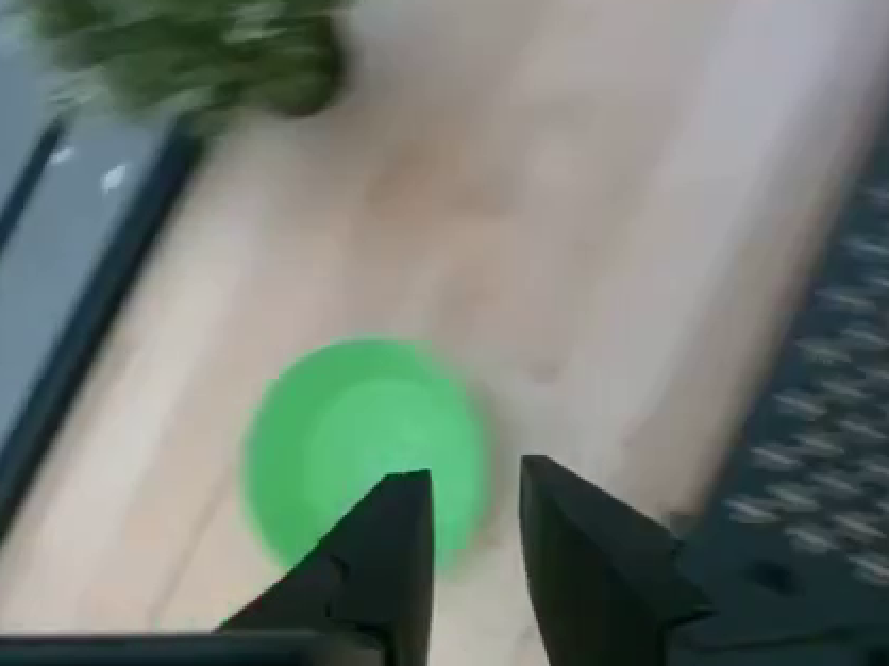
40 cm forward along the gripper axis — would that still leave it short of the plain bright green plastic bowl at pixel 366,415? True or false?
False.
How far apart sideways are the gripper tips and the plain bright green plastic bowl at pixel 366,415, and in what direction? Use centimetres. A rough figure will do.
3 cm to the left.
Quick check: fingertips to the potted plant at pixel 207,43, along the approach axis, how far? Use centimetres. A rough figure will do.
20 cm.
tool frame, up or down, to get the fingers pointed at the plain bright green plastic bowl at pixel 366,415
Down.
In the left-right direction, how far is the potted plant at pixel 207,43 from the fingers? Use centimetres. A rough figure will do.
9 cm to the left.
